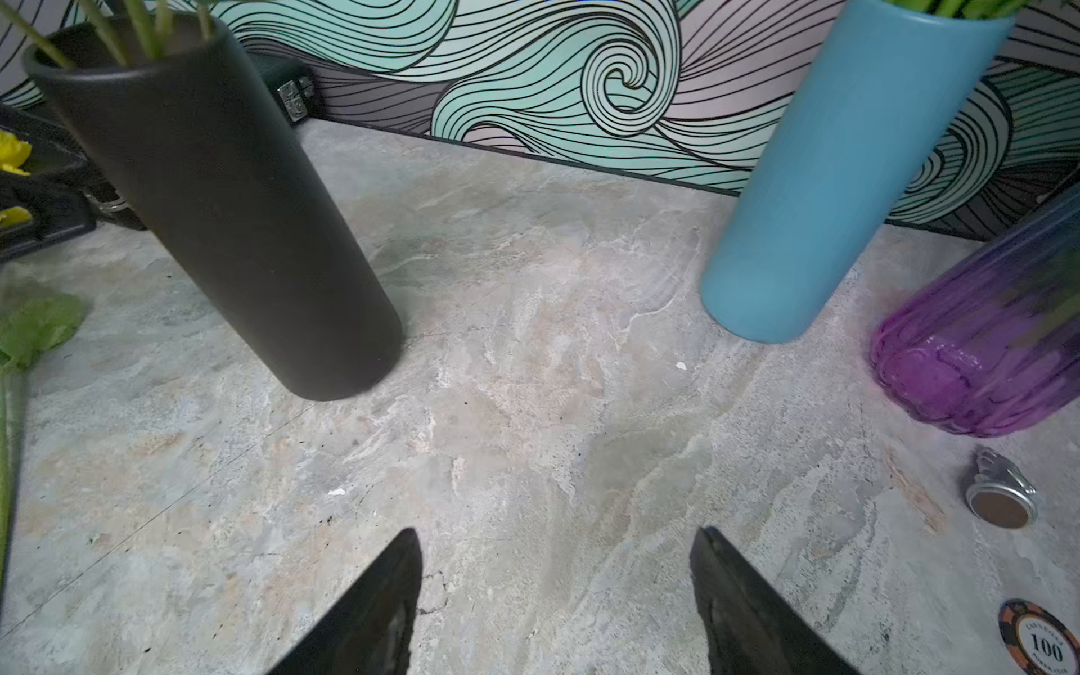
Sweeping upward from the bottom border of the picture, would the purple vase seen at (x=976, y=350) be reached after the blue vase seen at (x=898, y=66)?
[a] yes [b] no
b
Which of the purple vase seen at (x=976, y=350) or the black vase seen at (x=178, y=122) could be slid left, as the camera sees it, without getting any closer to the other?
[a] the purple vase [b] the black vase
b
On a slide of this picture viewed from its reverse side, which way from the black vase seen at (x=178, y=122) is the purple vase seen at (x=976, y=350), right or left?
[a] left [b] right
a
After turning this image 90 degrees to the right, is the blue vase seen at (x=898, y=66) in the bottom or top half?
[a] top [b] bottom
b
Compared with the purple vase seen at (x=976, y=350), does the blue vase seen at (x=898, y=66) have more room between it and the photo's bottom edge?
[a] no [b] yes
b
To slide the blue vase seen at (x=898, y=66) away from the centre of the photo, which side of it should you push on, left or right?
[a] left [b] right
a
